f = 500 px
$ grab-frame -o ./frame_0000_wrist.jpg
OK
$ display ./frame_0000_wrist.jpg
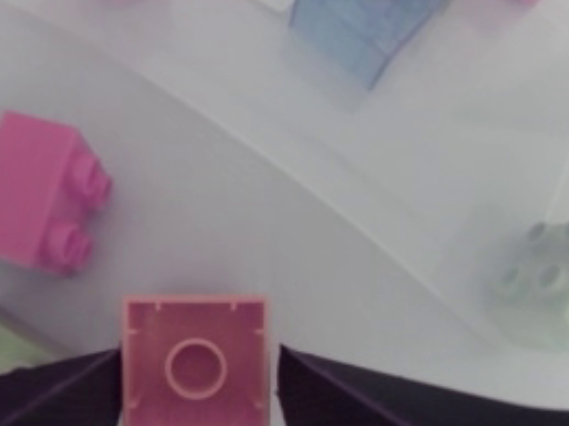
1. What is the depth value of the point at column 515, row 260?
approx. 14.1 cm
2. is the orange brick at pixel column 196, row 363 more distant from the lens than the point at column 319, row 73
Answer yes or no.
no
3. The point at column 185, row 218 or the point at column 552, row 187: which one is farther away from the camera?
the point at column 552, row 187
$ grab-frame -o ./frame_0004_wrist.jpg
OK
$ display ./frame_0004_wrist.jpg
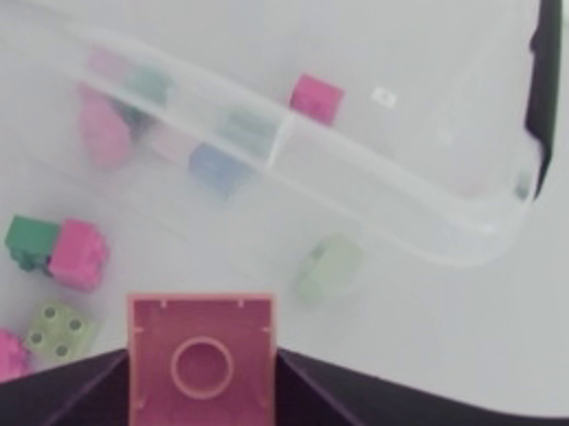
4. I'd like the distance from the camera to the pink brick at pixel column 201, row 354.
approx. 9.5 cm
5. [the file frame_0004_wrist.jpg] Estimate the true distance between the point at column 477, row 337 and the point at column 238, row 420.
approx. 24.6 cm
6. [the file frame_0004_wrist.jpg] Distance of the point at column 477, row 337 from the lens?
approx. 29.7 cm
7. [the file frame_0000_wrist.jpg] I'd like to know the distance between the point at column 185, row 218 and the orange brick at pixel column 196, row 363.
approx. 3.8 cm
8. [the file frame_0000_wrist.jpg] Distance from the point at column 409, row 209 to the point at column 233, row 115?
approx. 5.6 cm
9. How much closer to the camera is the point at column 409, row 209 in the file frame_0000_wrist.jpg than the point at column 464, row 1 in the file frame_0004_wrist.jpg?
32.2 cm
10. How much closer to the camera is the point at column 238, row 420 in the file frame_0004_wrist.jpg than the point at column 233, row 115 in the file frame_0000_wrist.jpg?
4.3 cm
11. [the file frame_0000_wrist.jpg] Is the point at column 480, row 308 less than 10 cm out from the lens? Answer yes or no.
no
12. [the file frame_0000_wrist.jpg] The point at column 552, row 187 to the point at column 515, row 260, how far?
approx. 3.1 cm
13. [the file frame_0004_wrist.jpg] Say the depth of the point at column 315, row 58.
approx. 38.5 cm
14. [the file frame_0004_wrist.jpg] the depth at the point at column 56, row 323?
approx. 24.3 cm
